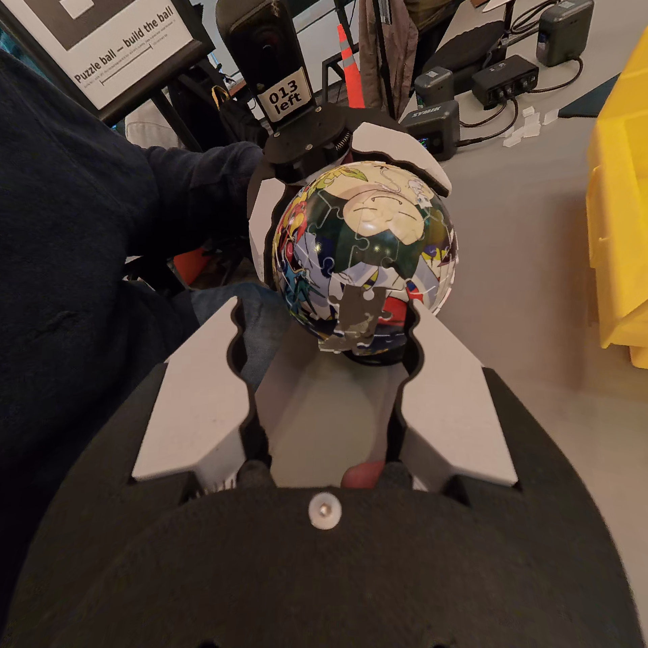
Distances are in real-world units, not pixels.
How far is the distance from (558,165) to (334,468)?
37.4 centimetres

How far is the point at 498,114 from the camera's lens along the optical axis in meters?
0.401

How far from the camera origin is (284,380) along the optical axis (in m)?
0.256

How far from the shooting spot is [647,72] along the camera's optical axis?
0.612 feet

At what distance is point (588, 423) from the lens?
0.149 m

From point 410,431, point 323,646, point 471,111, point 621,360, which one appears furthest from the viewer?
point 471,111

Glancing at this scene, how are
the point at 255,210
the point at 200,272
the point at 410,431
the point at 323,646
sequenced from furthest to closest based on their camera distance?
the point at 200,272 → the point at 255,210 → the point at 410,431 → the point at 323,646

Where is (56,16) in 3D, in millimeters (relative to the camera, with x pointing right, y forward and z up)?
(-384, 390, 442)

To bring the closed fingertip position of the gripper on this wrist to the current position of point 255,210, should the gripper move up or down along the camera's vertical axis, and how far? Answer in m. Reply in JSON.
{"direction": "up", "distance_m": 0.075}

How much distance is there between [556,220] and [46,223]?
1.374 ft

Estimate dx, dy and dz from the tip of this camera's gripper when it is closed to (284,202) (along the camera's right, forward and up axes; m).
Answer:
(-0.032, 0.061, 0.081)

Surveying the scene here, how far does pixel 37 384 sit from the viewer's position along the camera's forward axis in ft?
0.597

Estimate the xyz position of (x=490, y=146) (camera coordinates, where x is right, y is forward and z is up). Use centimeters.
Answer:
(22.3, 36.4, 23.8)

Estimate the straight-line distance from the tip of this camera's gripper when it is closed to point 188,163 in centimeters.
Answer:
31.6

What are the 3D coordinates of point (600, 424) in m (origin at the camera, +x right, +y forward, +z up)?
(0.149, 0.147, -0.054)

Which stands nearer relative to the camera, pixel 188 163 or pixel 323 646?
pixel 323 646

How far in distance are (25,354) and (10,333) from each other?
1.5 centimetres

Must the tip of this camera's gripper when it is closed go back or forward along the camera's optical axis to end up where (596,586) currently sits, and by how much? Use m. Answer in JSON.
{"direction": "back", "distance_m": 0.108}

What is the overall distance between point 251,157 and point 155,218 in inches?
5.92

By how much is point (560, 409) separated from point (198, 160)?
428 mm

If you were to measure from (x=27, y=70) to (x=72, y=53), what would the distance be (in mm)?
295

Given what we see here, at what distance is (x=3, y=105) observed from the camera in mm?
197

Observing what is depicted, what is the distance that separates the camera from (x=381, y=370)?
220 millimetres

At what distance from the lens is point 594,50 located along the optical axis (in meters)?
0.407

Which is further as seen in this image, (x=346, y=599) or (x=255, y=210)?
(x=255, y=210)

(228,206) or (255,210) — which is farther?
(228,206)

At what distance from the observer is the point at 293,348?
0.910 feet
